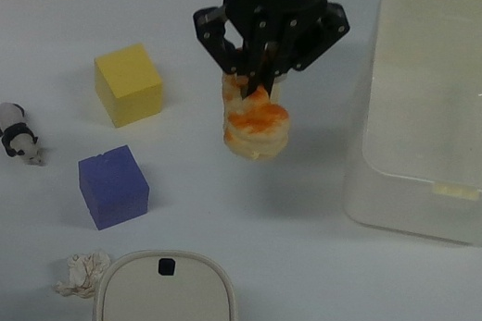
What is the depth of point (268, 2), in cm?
63.3
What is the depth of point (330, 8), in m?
0.68
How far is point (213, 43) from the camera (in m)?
0.69
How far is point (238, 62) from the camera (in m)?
0.72
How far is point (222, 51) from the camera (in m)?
0.70
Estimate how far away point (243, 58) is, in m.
0.72
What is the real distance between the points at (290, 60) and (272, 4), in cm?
9.5
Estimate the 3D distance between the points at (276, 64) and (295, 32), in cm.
4.0
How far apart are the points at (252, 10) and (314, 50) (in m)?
0.07
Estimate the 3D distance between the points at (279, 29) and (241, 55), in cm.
4.6
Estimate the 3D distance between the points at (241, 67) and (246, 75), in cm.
0.8
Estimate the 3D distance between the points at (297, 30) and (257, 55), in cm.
4.0
